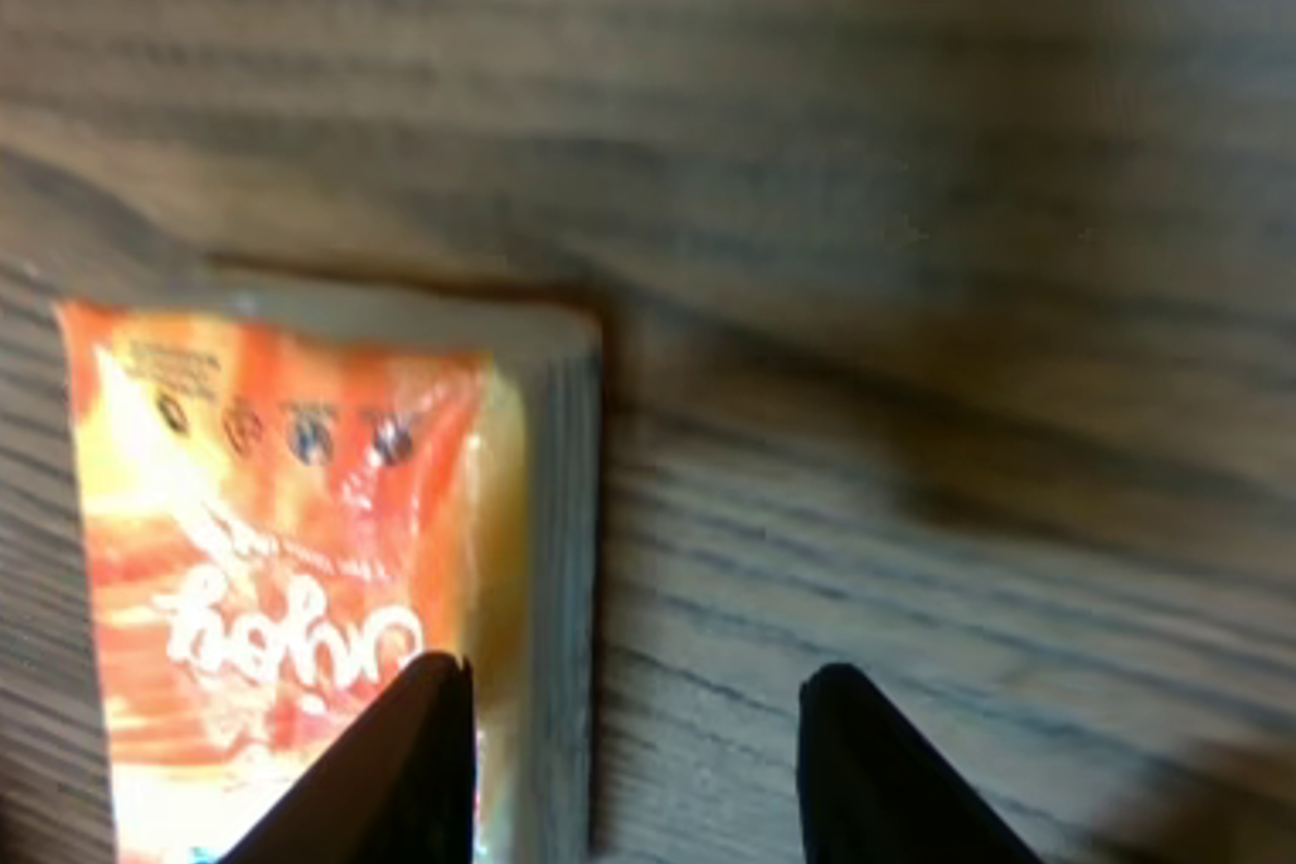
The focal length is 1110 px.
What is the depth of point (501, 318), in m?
0.117
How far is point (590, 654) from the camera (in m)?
0.127
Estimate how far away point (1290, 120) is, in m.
0.095
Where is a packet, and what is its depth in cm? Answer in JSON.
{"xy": [335, 433], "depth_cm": 10.7}
